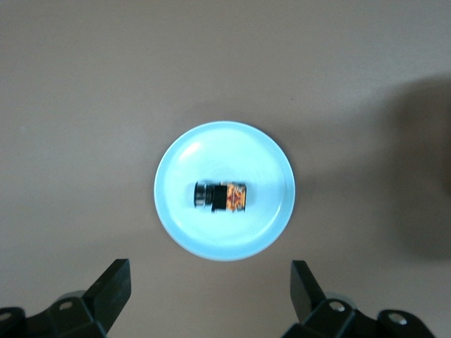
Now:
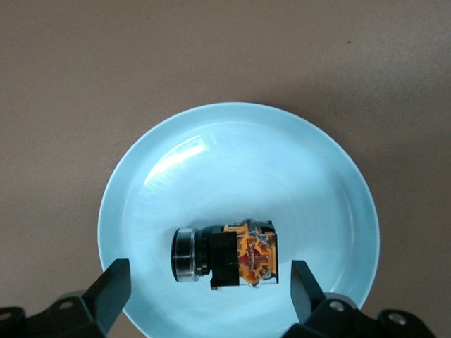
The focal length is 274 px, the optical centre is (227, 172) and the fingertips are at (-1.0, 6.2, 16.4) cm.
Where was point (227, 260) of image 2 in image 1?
[221, 197]
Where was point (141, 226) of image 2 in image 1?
[177, 179]
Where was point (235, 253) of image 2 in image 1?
[225, 195]
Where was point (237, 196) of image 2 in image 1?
[228, 169]
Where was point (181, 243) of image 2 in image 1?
[199, 188]
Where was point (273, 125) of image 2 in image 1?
[249, 135]
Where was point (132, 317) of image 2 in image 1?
[168, 226]
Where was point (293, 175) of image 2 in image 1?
[257, 160]
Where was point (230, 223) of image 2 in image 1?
[223, 182]
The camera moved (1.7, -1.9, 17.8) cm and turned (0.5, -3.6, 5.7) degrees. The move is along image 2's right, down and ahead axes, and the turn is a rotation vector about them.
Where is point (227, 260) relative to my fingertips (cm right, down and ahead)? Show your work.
In image 1: (221, 197)
Lens distortion: small
Corrected for the turn = (221, 197) rotated by (-0.5, 3.6, -5.7) degrees = (241, 199)
Shift in y = 199 - 260 = -61 px
Pixels from centre = 199 - 172 = 27 px
Depth = (focal length · move down - pixels from centre · move ahead) / shift = (274 · (-1.9) - 27 · 17.8) / (-61) = (-520.6 - 480.6) / (-61) = -1001.2 / (-61) = 16.4 cm
Right of the camera = (x - centre x) · depth / focal length = (227 - 227) · 16.4 / 274 = 0.0 cm
Down from the camera = (y - centre y) · depth / focal length = (260 - 172) · 16.4 / 274 = 5.3 cm
From the fingertips = (right, down, depth) - fingertips = (0.0, 5.3, 16.4) - (-1.0, 6.2, 16.4) = (1.0, -0.9, 0.0) cm
Between the fingers? yes
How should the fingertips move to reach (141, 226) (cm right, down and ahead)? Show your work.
In image 1: (177, 179)
Lens distortion: small
Corrected for the turn = (177, 179) rotated by (-0.5, 3.6, -5.7) degrees = (196, 185)
Shift in x = 196 - 141 = 55 px
Pixels from centre = 196 - 227 = -31 px
Depth = (focal length · move right - pixels from centre · move ahead) / shift = (274 · 1.7 - (-31) · 17.8) / 55 = (465.8 - (-551.8)) / 55 = 1017.6 / 55 = 18.5 cm
Right of the camera = (x - centre x) · depth / focal length = (141 - 227) · 18.5 / 274 = -5.8 cm
Down from the camera = (y - centre y) · depth / focal length = (226 - 172) · 18.5 / 274 = 3.6 cm
From the fingertips = (right, down, depth) - fingertips = (-5.8, 3.6, 18.5) - (-1.0, 6.2, 16.4) = (-4.8, -2.6, 2.1) cm
Between the fingers? no
